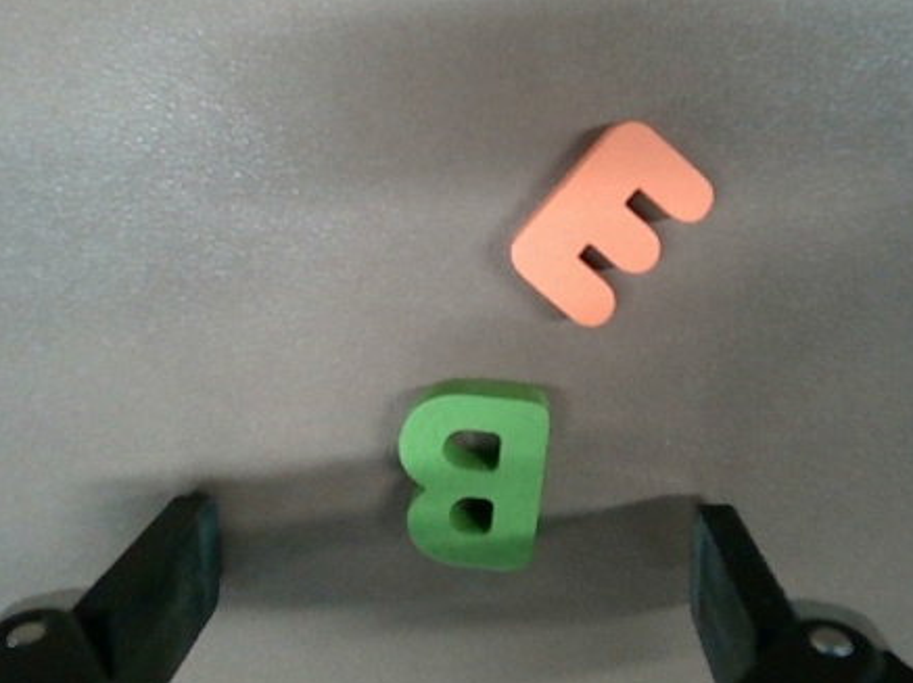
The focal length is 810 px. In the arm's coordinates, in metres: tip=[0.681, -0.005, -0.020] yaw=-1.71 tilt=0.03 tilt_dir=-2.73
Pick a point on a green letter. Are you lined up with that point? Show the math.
Green letter: pixel (473, 510)
Going straight down, the gripper lands at: (455, 542)
Offset right in the picture ≈ 0.004 m
Offset up in the picture ≈ 0.014 m
Picture right, in the arm's axes = (cos(yaw), sin(yaw)) = (cos(-1.71), sin(-1.71)) = (-0.139, -0.990)
Picture up, in the arm's axes = (-sin(yaw), cos(yaw)) = (0.990, -0.139)
Move = offset right × picture right + offset up × picture up = 0.004 × (-0.139, -0.990) + 0.014 × (0.990, -0.139) = (0.013, -0.006) m
Target = tip + move = (0.681, -0.005) + (0.013, -0.006) = (0.694, -0.011) m
Distance to move = √(0.013² + (-0.006)²) = 0.014 m
Lined up (within 0.02 m)? 0.014 < 0.02, so yes
